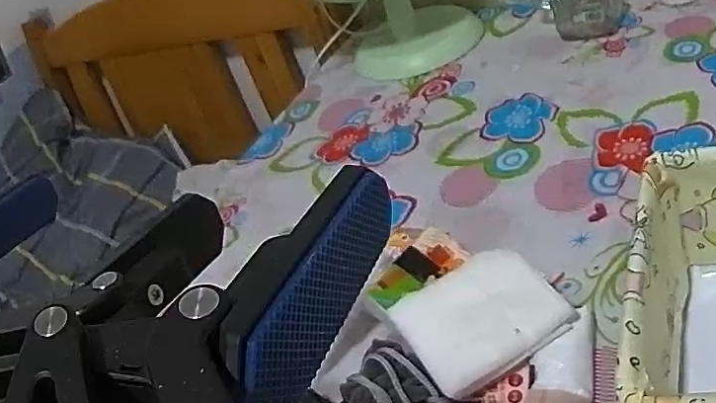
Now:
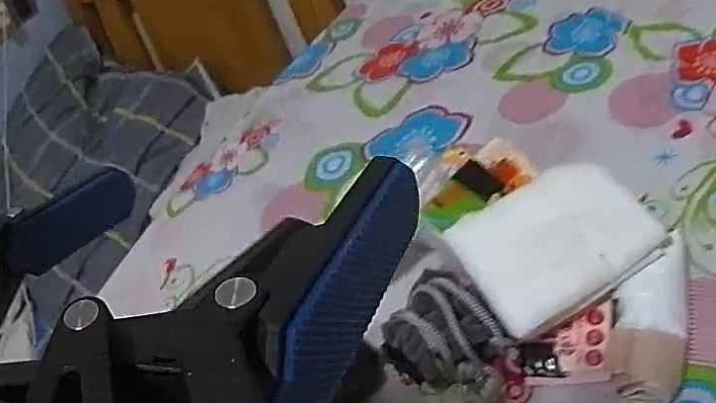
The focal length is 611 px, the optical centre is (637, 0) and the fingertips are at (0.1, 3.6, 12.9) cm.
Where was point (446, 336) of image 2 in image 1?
[392, 396]
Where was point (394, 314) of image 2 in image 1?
[349, 377]
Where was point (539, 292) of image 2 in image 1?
[467, 360]
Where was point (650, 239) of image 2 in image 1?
[558, 316]
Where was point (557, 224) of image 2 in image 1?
[482, 303]
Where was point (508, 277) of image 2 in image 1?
[441, 347]
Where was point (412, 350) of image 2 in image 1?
out of view
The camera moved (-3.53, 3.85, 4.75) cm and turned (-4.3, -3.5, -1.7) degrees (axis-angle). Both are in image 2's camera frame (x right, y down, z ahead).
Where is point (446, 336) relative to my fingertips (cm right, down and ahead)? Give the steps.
In image 1: (392, 396)
Lens distortion: too large to triangulate
Estimated depth ~ 23.2 cm
Right of the camera ~ -8.5 cm
Down from the camera ~ 14.9 cm
Offset = (right, down, depth) - fingertips = (-8.5, 14.9, 23.2) - (0.1, 3.6, 12.9) = (-8.6, 11.3, 10.3) cm
If I closed now, would that point be between the fingertips? no
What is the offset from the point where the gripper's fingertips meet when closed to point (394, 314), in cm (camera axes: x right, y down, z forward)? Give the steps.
In image 1: (349, 377)
Lens distortion: too large to triangulate
Estimated depth ~ 23.6 cm
Right of the camera ~ -11.1 cm
Down from the camera ~ 14.4 cm
Offset = (right, down, depth) - fingertips = (-11.1, 14.4, 23.6) - (0.1, 3.6, 12.9) = (-11.2, 10.8, 10.7) cm
If I closed now, would that point be between the fingertips? no
